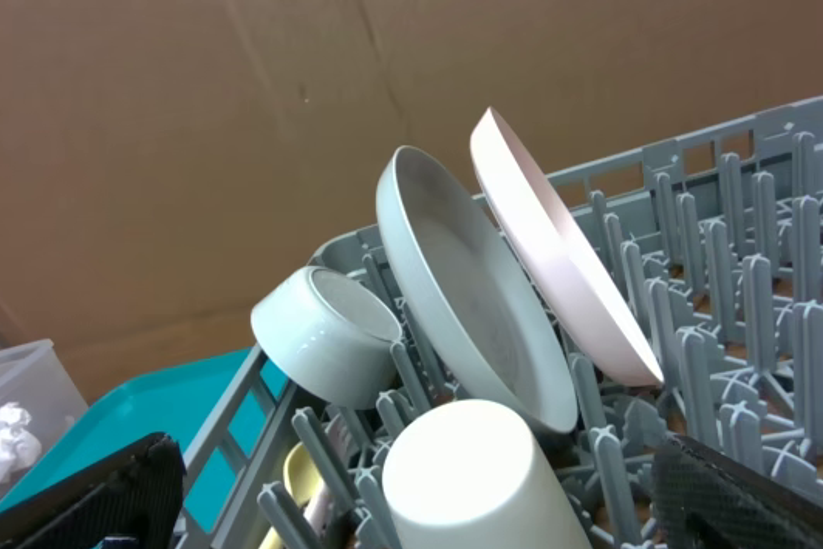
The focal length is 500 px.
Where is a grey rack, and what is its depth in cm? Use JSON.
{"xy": [797, 215], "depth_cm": 30.5}
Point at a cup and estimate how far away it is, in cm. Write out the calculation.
Location: (477, 501)
Endpoints: (382, 478), (556, 478)
Size in the image = 556 - 382 = 174 px
Real size: about 5.9 cm
Depth = focal length * real size / size in the image = 500 * 5.9 / 174 = 17.0 cm
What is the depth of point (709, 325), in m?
0.35
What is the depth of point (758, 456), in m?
0.18
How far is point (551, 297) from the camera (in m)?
0.22
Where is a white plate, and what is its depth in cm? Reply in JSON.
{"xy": [549, 242], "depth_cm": 21.9}
